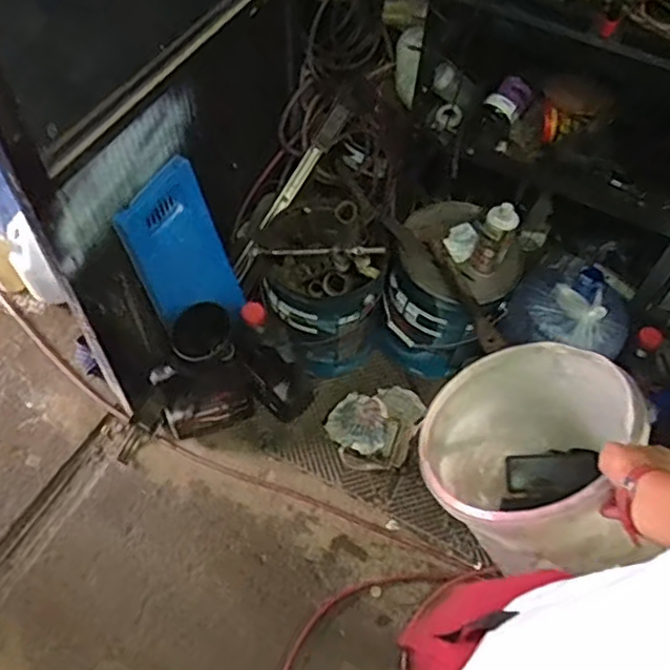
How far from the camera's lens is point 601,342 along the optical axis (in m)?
1.40

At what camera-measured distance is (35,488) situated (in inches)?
62.62

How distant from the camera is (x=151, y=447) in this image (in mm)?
1643

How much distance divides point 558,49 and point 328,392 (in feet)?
2.98

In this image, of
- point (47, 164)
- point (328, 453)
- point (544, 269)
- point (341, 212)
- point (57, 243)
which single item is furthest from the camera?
point (328, 453)

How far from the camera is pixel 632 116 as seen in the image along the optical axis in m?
1.40

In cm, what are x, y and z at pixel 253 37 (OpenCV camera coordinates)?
(-17.8, -65.2, 147.0)

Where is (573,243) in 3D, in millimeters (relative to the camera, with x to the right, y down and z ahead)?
(609, -234, 1711)

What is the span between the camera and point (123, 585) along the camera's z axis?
1.49 metres

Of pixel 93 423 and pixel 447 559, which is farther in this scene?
pixel 93 423

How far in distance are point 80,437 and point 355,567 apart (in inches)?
29.30

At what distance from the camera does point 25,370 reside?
5.749ft

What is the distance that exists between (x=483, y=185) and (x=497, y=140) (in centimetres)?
24.0

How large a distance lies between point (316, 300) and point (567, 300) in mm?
531

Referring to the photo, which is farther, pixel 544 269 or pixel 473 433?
pixel 544 269

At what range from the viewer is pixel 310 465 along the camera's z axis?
5.287ft

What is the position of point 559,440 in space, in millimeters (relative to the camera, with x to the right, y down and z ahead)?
(364, 172, 1091)

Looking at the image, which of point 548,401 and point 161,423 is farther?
point 161,423

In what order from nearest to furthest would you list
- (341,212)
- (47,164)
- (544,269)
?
(47,164) → (341,212) → (544,269)

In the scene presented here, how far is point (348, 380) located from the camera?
170.1cm

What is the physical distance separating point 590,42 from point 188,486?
1251mm

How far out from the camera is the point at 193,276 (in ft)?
4.74

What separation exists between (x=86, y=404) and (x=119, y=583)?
45.5 centimetres
